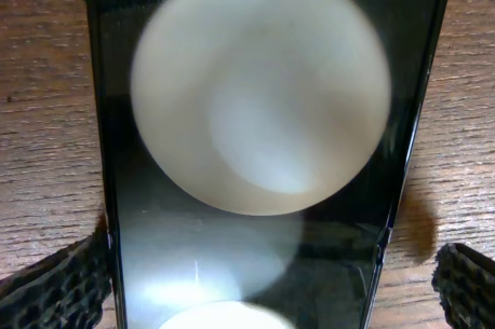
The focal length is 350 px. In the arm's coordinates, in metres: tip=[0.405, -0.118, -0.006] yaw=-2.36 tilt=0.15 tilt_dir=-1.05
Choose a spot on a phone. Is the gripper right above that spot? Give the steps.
Phone: at (292, 264)
Where the gripper would land: (277, 254)
Offset right in the picture ≈ 0.004 m
Offset up in the picture ≈ -0.003 m
Picture right, in the arm's axes = (cos(yaw), sin(yaw)) = (cos(-2.36), sin(-2.36)) = (-0.710, -0.704)
Picture up, in the arm's axes = (-sin(yaw), cos(yaw)) = (0.704, -0.710)
Move = offset right × picture right + offset up × picture up = 0.004 × (-0.710, -0.704) + (-0.003) × (0.704, -0.710) = (-0.005, -0.001) m
Goal = tip + move = (0.405, -0.118) + (-0.005, -0.001) = (0.400, -0.119) m
Distance to move = √((-0.005)² + (-0.001)²) = 0.005 m
Lined up (within 0.02 m)? 0.005 < 0.02, so yes
